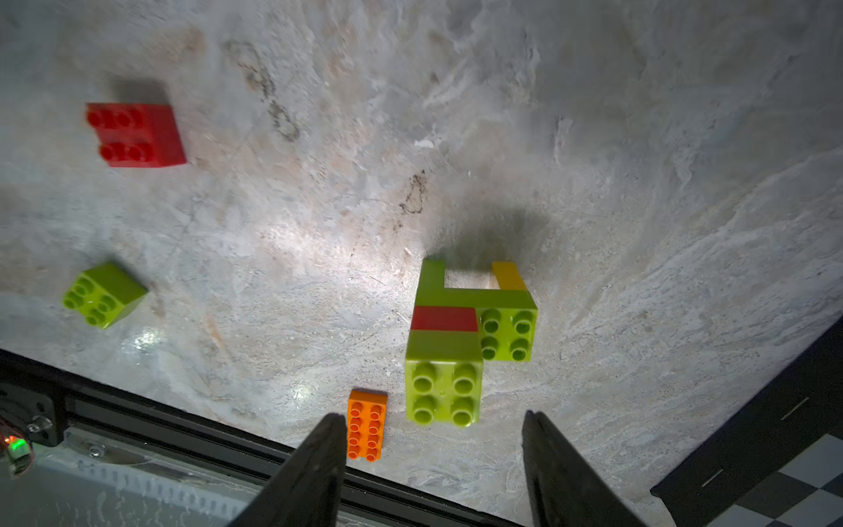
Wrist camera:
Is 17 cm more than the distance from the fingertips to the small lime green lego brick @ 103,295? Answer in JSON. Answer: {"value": false}
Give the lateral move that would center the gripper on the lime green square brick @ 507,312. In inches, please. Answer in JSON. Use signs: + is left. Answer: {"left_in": -1.5}
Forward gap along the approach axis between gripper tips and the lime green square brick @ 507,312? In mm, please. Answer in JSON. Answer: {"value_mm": 60}
